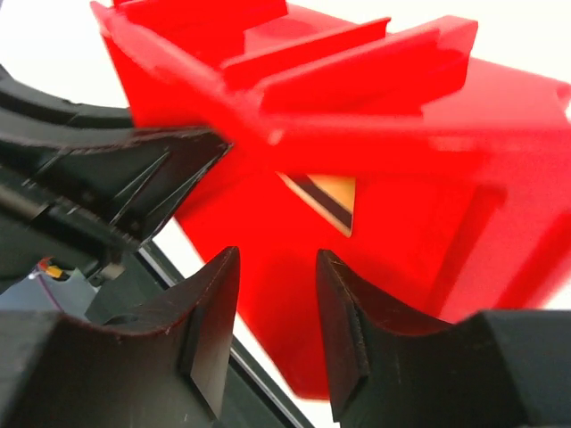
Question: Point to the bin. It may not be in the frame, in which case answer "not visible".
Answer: x=357, y=80

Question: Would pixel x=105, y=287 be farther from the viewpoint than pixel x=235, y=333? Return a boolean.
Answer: true

